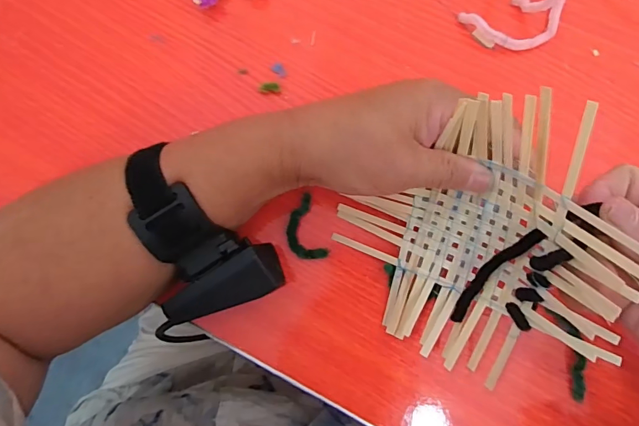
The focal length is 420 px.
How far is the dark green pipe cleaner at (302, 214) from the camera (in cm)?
28.6
